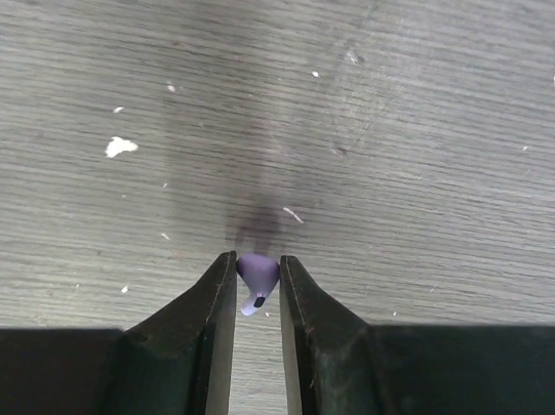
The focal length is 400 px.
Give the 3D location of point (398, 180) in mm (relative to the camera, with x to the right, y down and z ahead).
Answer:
(43, -9, 145)

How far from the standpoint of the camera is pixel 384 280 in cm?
16.9

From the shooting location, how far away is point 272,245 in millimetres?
156

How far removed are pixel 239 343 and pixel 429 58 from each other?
13.8 centimetres

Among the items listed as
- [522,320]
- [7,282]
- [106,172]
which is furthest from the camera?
[522,320]

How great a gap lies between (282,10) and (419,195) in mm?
79

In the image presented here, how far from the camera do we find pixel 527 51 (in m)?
0.125

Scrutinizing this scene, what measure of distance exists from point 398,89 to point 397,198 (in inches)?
1.57

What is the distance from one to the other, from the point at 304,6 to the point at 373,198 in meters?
0.069

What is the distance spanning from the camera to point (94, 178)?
13.7 cm

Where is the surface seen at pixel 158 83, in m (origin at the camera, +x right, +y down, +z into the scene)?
(-0.036, -0.038, 0.122)

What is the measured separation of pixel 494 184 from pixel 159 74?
0.402ft

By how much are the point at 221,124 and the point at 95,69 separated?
0.133 ft

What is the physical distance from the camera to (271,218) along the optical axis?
15.0 cm

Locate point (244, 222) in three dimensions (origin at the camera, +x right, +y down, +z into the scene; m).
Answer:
(-0.012, 0.006, 0.150)

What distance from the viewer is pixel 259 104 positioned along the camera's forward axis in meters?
0.128

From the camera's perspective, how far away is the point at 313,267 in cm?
16.3

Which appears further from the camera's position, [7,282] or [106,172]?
[7,282]

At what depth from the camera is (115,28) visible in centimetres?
11.4

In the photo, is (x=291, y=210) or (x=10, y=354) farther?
(x=291, y=210)

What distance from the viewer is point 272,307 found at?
173 millimetres

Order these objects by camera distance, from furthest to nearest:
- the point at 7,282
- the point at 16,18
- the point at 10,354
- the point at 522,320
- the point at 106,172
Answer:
the point at 522,320
the point at 7,282
the point at 106,172
the point at 16,18
the point at 10,354
